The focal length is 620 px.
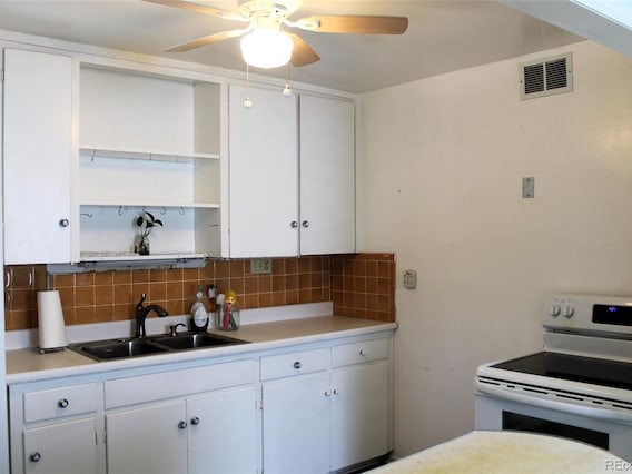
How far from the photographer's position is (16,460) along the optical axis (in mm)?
2338

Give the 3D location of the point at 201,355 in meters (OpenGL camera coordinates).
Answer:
(-0.51, -0.53, -2.79)

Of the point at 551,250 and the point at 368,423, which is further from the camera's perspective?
the point at 368,423

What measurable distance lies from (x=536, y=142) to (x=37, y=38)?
7.52ft

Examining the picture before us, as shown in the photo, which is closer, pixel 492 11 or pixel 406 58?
pixel 492 11

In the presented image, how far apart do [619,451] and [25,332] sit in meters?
2.51

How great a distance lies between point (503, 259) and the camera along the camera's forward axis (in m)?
3.05

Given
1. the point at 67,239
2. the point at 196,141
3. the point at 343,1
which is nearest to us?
the point at 343,1

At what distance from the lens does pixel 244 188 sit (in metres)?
3.27

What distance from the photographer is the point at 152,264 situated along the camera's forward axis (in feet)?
10.8

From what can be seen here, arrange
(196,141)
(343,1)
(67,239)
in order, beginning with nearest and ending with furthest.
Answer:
(343,1) → (67,239) → (196,141)

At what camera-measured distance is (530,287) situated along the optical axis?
2.95m

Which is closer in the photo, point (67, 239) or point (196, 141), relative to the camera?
point (67, 239)

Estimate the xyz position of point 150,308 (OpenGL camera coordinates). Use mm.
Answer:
(-832, -361, -3114)

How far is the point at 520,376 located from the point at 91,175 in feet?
7.22

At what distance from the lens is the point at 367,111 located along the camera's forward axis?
3.74 meters

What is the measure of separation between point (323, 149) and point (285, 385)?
1.36 metres

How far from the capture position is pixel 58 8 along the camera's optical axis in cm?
234

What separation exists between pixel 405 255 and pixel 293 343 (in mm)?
857

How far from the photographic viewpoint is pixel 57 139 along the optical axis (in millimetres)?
2694

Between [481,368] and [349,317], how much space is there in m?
1.43

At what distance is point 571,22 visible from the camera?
1540 millimetres

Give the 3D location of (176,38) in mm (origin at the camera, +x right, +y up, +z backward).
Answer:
(-609, 866, -2696)
